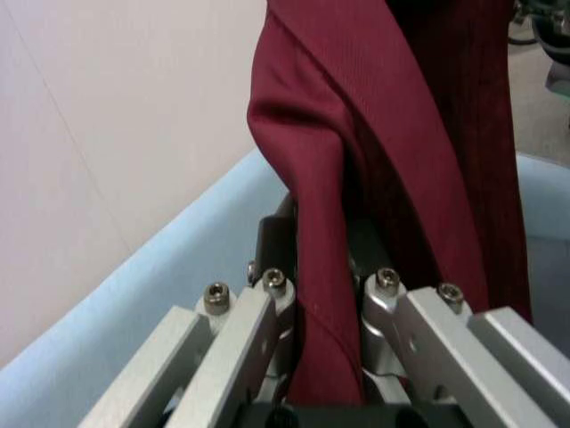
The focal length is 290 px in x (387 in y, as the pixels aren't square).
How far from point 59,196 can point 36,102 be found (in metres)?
0.139

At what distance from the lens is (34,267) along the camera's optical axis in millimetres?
543

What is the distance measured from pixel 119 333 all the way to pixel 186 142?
1.291 ft

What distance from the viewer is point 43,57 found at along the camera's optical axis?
0.562 meters

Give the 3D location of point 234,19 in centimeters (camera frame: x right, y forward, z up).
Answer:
(-14.7, 89.8, 45.6)

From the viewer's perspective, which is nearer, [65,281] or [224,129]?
[65,281]

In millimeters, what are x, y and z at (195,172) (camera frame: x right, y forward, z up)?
(-235, 788, 87)

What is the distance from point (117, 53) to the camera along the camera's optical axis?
2.139 feet

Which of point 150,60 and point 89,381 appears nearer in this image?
point 89,381

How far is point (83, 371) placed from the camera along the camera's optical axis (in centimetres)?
49.0

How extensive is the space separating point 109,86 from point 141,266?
1.042ft

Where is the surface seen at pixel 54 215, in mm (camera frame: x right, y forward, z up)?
(-450, 570, 0)

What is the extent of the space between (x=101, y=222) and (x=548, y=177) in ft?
3.200

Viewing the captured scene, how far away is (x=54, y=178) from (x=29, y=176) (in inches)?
1.47

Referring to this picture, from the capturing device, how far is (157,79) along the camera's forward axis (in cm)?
71.5

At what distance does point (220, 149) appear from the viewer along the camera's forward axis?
2.786ft

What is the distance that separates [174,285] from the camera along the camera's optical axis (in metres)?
0.583

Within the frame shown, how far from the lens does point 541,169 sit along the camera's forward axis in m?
0.631

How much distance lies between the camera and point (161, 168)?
72.1 cm

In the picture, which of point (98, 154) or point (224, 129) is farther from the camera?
point (224, 129)

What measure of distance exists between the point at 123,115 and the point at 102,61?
0.092 metres
